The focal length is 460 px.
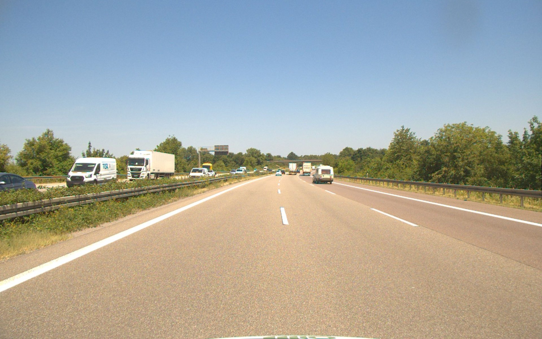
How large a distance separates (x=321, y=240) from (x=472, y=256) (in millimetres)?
3095

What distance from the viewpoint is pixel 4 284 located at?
6.09 m

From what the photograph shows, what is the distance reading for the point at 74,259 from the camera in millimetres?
7818

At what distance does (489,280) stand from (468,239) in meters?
4.19

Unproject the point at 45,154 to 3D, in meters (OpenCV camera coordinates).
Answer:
(-27.73, -1.42, 54.94)

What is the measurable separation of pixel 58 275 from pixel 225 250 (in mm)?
3079

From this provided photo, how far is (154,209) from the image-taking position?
18163 millimetres

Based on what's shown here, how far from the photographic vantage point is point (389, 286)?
6.12 metres

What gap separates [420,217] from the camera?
1549 cm

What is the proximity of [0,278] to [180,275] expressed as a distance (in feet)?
8.18

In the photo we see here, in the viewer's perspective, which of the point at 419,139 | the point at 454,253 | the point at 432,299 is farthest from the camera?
the point at 419,139

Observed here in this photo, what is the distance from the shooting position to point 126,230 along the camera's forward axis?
11.4 m

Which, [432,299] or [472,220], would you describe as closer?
[432,299]

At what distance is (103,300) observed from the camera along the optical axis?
5413 millimetres

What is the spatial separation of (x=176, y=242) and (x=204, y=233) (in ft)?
4.54

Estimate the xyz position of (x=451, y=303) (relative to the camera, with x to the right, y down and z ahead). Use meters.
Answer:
(2.07, 1.54, 5.38)

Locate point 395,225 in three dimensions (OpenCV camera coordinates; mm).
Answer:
(3445, 1599, 13030)

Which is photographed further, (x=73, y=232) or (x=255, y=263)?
(x=73, y=232)

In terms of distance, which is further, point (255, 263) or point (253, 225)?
point (253, 225)

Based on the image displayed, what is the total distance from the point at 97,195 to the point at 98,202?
2.09 ft

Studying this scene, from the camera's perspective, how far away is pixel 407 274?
684 cm

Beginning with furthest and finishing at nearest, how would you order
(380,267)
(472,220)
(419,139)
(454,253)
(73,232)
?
(419,139), (472,220), (73,232), (454,253), (380,267)

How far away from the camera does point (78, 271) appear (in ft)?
22.3
